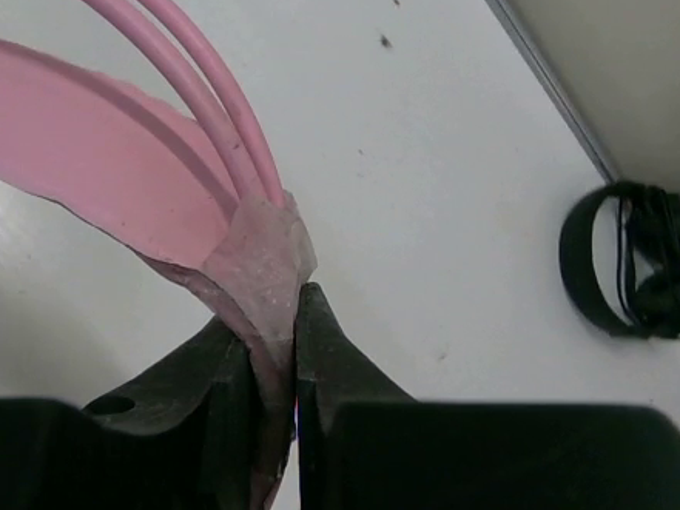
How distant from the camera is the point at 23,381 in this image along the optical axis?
0.357 metres

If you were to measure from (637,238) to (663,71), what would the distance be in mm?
176

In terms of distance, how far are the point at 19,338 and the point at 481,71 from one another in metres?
0.468

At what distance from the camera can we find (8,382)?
35.3 cm

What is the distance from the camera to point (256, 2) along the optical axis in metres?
0.469

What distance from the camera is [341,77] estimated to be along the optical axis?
1.651 feet

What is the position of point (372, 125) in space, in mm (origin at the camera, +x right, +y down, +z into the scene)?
(27, -111, 514)

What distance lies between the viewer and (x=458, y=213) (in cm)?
55.2

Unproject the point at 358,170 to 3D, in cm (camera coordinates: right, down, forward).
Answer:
(1.5, -7.1, 50.1)

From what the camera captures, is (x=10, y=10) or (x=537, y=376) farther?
(x=537, y=376)

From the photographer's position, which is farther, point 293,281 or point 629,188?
point 629,188

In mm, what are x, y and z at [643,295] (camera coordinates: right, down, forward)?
(312, 40, 644)

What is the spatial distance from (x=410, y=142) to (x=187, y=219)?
0.446 m

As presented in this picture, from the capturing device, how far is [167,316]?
406mm

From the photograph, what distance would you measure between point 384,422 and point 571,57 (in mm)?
686

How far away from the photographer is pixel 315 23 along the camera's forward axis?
496 mm

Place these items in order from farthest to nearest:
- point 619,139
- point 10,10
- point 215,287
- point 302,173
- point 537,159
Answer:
point 619,139
point 537,159
point 302,173
point 10,10
point 215,287

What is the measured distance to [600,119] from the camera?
2.180 feet

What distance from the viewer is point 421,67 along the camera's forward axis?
551 millimetres

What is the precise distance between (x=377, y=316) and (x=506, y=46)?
321mm

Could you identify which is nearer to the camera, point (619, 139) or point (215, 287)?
point (215, 287)

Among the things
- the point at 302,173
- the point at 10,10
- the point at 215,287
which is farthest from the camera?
the point at 302,173

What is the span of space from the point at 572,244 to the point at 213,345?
0.563 meters
